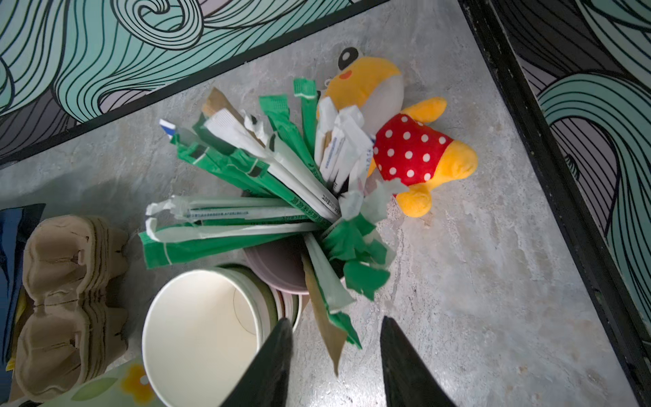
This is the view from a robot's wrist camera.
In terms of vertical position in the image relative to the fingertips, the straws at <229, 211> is further up.
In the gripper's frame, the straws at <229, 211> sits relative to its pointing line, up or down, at 12 mm up.
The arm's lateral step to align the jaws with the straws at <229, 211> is 69 mm left.
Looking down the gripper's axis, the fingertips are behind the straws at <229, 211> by 74 mm.
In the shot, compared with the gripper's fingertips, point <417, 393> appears lower.
